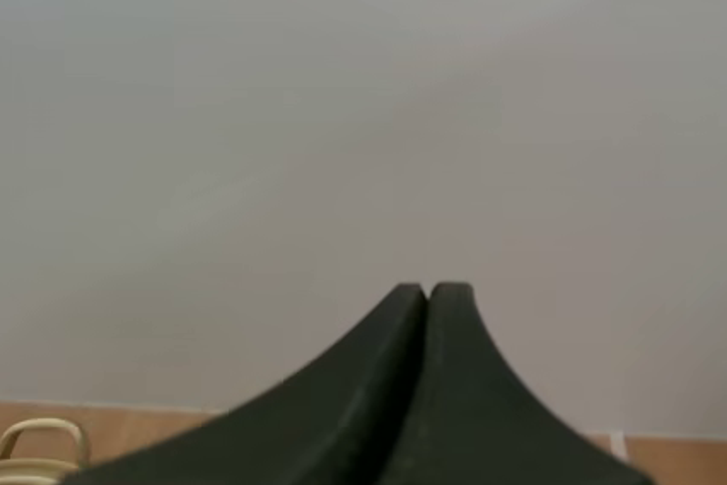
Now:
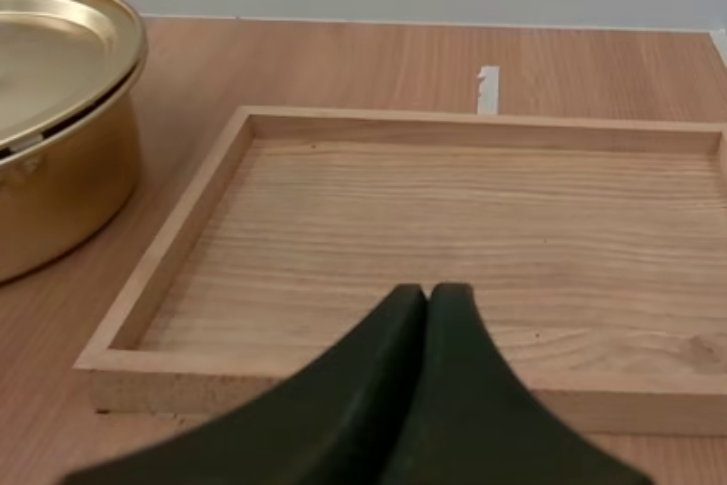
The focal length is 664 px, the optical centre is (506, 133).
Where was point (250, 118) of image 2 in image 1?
out of view
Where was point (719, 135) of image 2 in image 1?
out of view
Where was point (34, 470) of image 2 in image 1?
out of view
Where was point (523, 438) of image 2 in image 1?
on the gripper
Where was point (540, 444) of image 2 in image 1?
on the gripper
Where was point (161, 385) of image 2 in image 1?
out of view
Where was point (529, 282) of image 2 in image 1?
out of view
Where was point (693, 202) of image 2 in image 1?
out of view
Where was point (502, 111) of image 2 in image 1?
out of view
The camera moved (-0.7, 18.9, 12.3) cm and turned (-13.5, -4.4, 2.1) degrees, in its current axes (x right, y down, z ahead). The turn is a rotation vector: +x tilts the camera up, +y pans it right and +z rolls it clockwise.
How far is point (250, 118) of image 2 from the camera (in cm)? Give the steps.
In image 1: out of view, so can't triangulate
Depth by eye ≈ 34.4 cm
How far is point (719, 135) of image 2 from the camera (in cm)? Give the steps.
In image 1: out of view, so can't triangulate
Depth by eye ≈ 34.0 cm
